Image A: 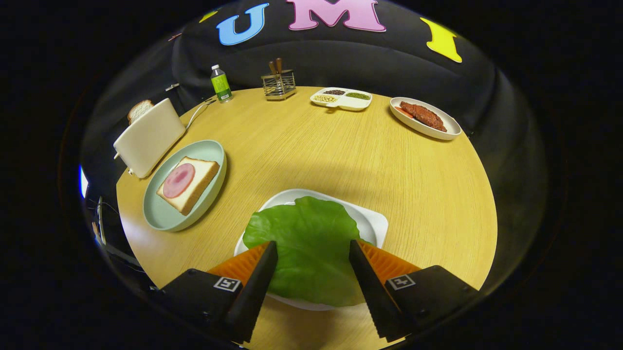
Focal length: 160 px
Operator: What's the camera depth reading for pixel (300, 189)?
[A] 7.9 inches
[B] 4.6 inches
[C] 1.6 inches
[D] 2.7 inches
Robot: A
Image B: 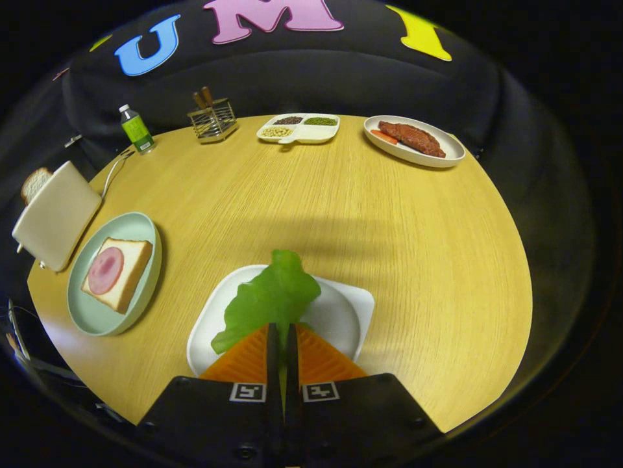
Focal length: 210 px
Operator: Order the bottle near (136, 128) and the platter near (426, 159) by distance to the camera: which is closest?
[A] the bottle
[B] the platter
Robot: B
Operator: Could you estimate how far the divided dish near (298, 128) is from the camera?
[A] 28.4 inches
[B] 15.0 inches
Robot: B
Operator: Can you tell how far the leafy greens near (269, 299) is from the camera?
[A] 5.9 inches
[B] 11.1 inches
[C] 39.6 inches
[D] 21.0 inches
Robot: A
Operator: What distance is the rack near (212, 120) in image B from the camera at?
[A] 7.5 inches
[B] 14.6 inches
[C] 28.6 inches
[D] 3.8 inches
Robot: B
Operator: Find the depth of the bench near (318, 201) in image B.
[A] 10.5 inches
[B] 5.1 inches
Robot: A
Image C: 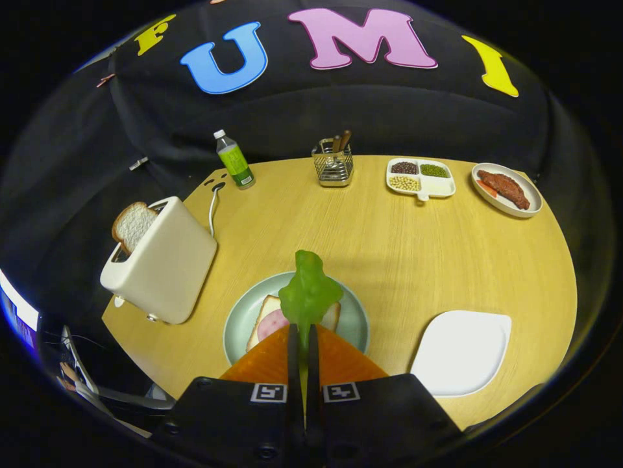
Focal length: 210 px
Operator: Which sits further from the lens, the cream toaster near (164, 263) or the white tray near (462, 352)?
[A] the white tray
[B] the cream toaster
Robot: B
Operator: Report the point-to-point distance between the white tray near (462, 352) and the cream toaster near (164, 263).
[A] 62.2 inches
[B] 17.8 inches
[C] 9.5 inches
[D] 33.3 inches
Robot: B
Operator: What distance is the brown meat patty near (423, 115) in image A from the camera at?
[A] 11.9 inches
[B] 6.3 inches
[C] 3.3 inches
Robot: A
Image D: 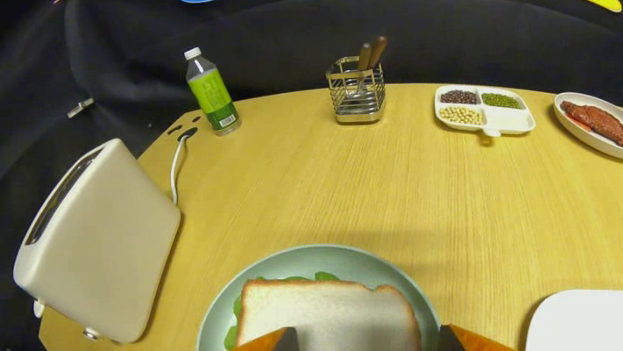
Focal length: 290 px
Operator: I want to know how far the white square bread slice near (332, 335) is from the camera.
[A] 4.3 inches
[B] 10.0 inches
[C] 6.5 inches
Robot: C
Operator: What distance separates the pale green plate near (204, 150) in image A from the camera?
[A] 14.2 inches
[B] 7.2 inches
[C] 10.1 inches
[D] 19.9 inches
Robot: C
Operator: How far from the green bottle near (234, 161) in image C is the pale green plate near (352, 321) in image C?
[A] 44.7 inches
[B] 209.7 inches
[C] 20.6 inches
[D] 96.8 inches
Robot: C
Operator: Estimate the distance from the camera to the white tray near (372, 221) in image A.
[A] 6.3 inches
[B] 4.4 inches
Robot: A
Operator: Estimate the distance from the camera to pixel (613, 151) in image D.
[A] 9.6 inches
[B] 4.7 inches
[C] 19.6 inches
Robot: A
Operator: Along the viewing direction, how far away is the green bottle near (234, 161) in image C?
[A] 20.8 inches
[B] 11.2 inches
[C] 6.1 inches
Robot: A
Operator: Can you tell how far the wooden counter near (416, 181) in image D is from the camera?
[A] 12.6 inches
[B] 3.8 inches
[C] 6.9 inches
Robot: A
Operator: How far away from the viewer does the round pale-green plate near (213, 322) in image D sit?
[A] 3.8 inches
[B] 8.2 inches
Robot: B
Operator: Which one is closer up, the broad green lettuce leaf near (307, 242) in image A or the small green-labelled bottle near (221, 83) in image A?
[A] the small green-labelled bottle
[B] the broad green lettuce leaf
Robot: B
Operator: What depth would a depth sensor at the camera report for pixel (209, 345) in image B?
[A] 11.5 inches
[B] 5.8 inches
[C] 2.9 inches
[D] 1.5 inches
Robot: B
